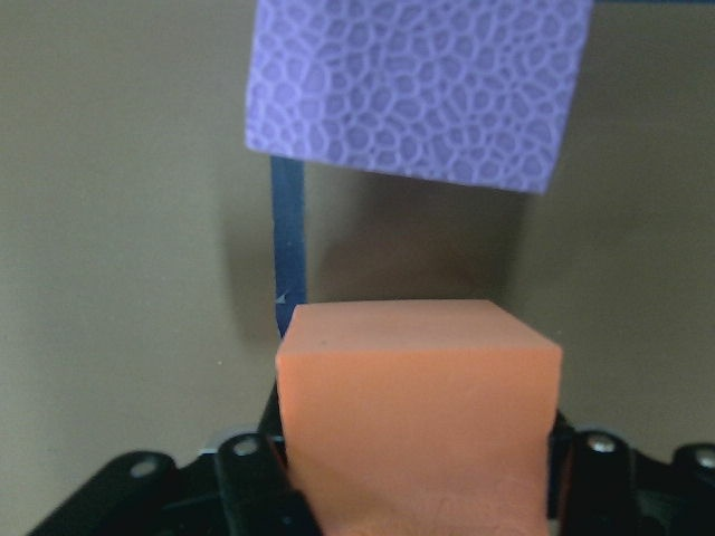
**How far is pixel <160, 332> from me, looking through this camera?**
It's 17.1 centimetres away.

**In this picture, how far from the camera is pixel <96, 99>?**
15.1 centimetres, roughly.

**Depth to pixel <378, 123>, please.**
Approximately 9.5 centimetres.

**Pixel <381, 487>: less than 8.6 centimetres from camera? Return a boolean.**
False

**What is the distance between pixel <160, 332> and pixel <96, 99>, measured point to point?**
I'd say 7.3 centimetres.

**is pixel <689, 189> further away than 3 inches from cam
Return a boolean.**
True

